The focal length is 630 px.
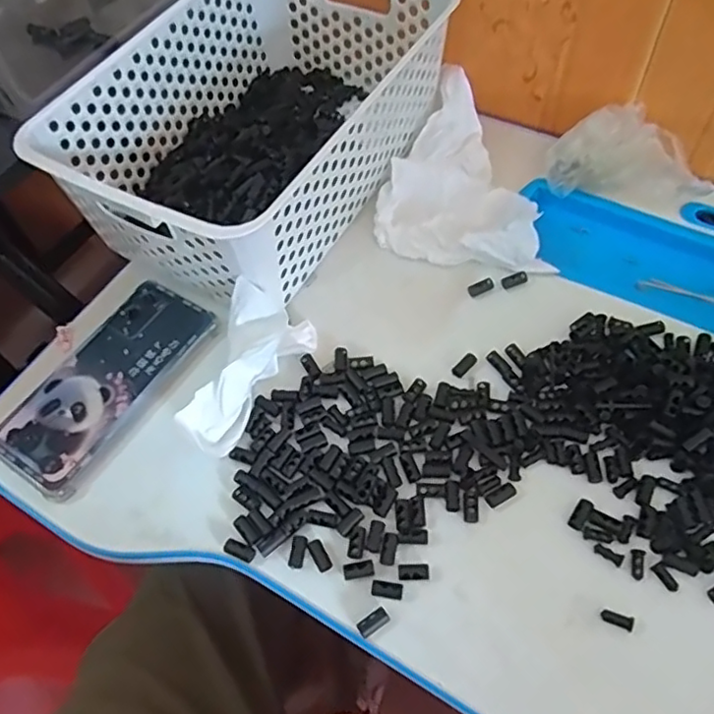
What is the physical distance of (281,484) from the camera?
0.399m

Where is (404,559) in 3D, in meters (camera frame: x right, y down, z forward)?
(0.028, 0.120, 0.372)

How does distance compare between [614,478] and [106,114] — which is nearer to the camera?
[614,478]

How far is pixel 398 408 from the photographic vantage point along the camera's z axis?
1.386ft

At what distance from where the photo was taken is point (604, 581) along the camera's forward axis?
360mm

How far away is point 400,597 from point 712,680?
167 mm

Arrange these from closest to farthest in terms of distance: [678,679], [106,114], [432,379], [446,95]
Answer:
[678,679], [432,379], [106,114], [446,95]

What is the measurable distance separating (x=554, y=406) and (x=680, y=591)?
5.05 inches

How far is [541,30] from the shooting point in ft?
1.674

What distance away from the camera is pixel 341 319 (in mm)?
470

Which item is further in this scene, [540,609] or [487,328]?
[487,328]

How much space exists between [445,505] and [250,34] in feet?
1.574

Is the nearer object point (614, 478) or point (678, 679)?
point (678, 679)

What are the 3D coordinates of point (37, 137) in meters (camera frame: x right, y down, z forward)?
(-0.228, -0.157, 0.447)

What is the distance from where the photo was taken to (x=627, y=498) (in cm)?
38.2

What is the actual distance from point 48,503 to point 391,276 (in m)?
0.290

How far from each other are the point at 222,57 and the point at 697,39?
0.395 m

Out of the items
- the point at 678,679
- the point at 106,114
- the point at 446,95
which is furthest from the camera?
the point at 446,95

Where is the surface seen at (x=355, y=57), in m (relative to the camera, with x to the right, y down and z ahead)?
(-0.001, -0.289, 0.604)

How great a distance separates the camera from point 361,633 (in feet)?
1.147

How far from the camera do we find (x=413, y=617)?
1.170 feet

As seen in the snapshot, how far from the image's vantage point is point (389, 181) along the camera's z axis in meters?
0.533

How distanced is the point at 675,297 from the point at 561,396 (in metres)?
0.145
